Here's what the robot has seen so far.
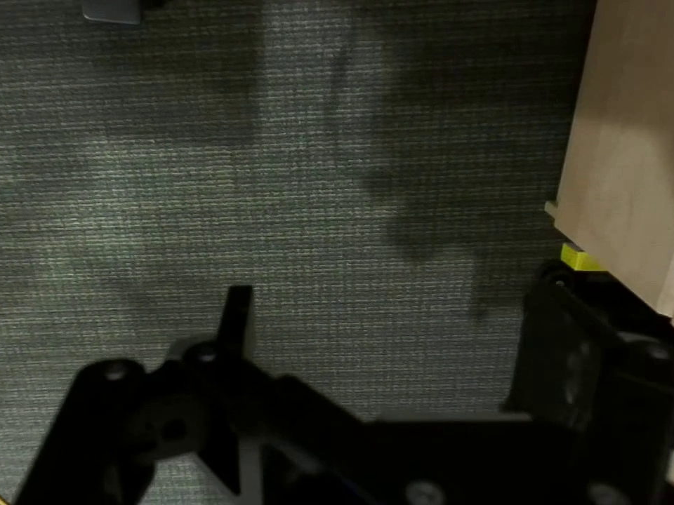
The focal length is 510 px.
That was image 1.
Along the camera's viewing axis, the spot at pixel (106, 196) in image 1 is 82.7 centimeters out.
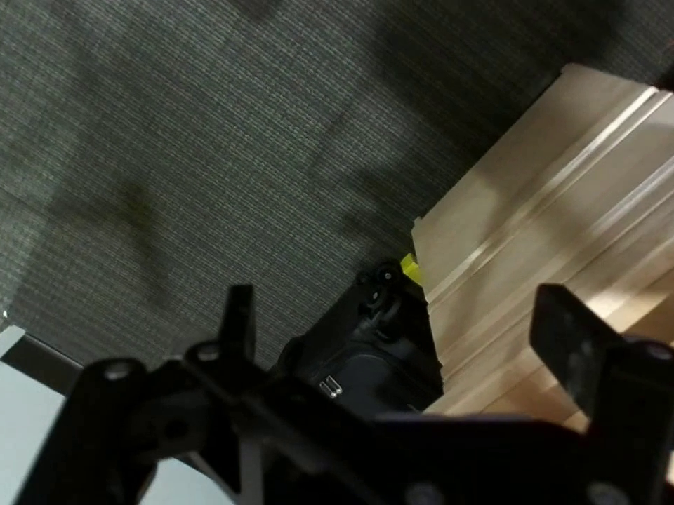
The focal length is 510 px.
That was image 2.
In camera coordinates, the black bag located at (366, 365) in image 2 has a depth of 95.9 centimeters.
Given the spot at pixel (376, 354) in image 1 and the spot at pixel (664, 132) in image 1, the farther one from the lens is the spot at pixel (376, 354) in image 1.
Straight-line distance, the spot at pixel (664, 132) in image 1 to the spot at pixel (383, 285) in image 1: 47.5 centimeters.
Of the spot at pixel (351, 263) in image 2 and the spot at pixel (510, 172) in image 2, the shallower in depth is the spot at pixel (510, 172) in image 2.
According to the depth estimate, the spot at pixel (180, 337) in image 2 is 123.5 centimeters from the camera.
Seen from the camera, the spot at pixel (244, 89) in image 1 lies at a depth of 77.2 centimeters.
